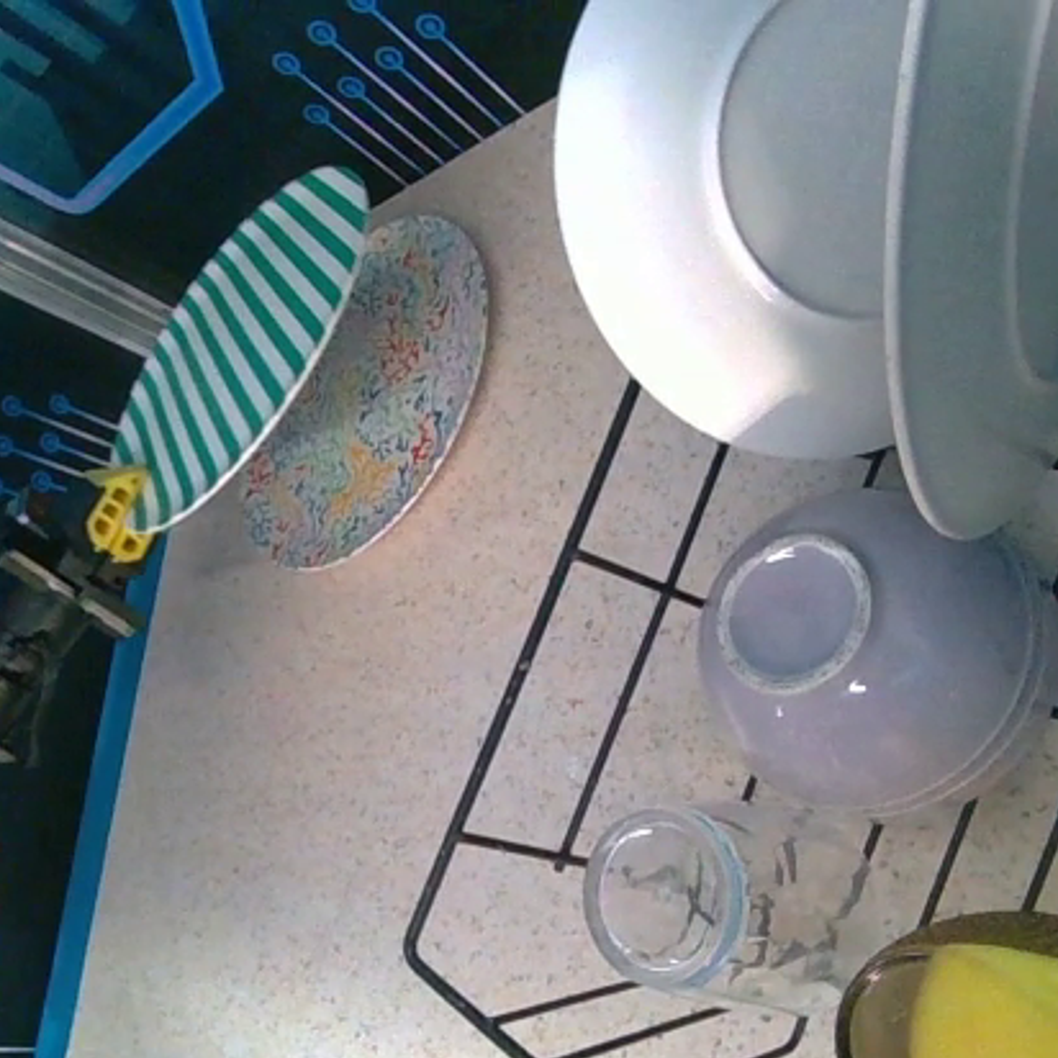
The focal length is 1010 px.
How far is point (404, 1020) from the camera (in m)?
0.51
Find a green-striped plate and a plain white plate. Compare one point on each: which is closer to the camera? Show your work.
Green-striped plate: pixel (242, 345), depth ~ 60.0 cm
Plain white plate: pixel (1046, 114), depth ~ 20.8 cm
Depths: 20.8 < 60.0
Closer: plain white plate
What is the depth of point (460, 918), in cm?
50.2
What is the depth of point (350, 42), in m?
0.61
